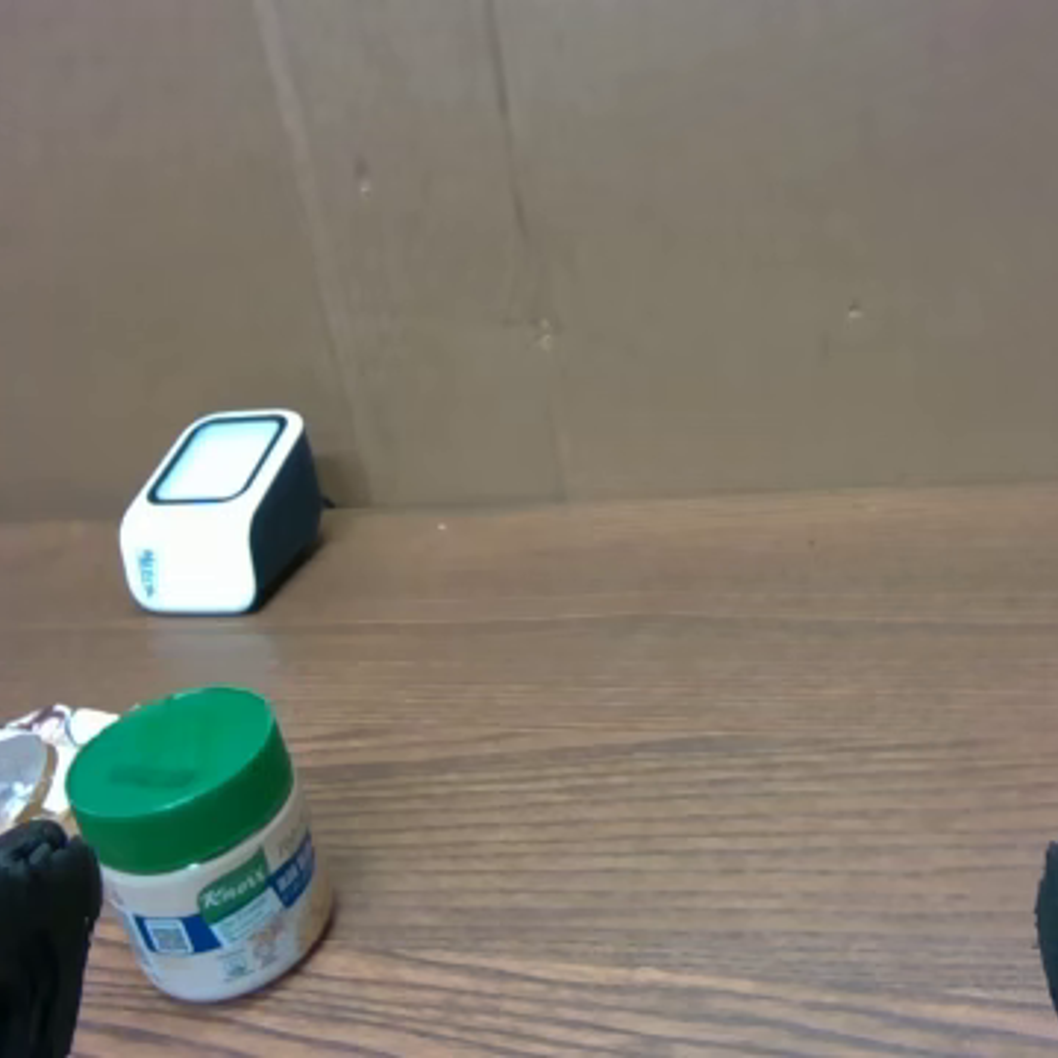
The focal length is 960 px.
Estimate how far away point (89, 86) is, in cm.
61.7
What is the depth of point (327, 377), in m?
0.67
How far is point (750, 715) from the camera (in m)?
0.42
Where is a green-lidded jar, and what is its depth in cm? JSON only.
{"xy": [177, 783], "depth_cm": 29.0}
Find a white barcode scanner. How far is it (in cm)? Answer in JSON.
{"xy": [218, 533], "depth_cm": 55.6}
